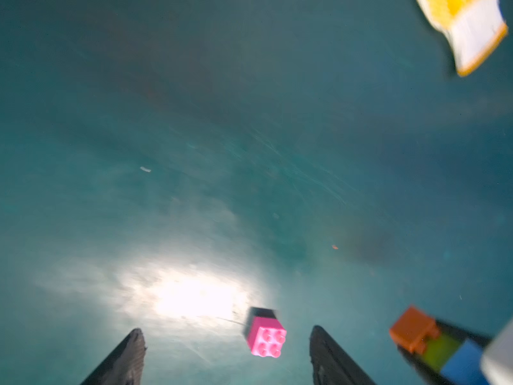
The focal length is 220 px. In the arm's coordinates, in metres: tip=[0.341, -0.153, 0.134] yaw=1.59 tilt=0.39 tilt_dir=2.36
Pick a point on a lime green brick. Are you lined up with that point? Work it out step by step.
Lime green brick: pixel (443, 346)
Going straight down, the gripper lands at: (192, 229)
Error right in the image ≈ 0.175 m
Error up in the image ≈ -0.070 m
Image right, in the arm's axes = (cos(yaw), sin(yaw)) = (cos(1.59), sin(1.59)) = (-0.019, 1.000)
Image up, in the arm's axes = (-sin(yaw), cos(yaw)) = (-1.000, -0.019)
Move = error right × image right + error up × image up = 0.175 × (-0.019, 1.000) + (-0.070) × (-1.000, -0.019) = (0.067, 0.176) m
Goal = tip + move = (0.341, -0.153) + (0.067, 0.176) = (0.408, 0.023) m
Distance to move = √(0.067² + 0.176²) = 0.188 m
Lined up (within 0.02 m)? 0.188 ≥ 0.02, so no
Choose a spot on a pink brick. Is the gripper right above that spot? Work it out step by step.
Pink brick: pixel (267, 332)
Going straight down, the gripper lands at: (192, 229)
Error right in the image ≈ 0.074 m
Error up in the image ≈ -0.110 m
Image right, in the arm's axes = (cos(yaw), sin(yaw)) = (cos(1.59), sin(1.59)) = (-0.019, 1.000)
Image up, in the arm's axes = (-sin(yaw), cos(yaw)) = (-1.000, -0.019)
Move = error right × image right + error up × image up = 0.074 × (-0.019, 1.000) + (-0.110) × (-1.000, -0.019) = (0.109, 0.076) m
Goal = tip + move = (0.341, -0.153) + (0.109, 0.076) = (0.450, -0.077) m
Distance to move = √(0.109² + 0.076²) = 0.133 m
Lined up (within 0.02 m)? 0.133 ≥ 0.02, so no
